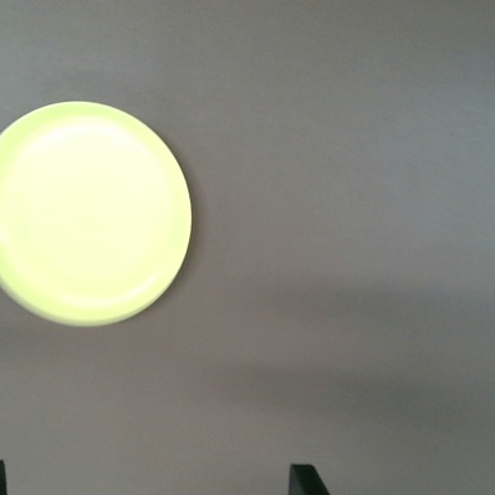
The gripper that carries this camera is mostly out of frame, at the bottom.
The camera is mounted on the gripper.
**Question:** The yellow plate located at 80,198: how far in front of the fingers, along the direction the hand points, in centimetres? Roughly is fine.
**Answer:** 27 centimetres

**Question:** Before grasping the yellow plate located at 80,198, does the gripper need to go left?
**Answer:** yes

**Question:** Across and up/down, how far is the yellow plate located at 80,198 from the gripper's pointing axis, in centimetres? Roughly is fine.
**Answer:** left by 8 centimetres, up by 12 centimetres

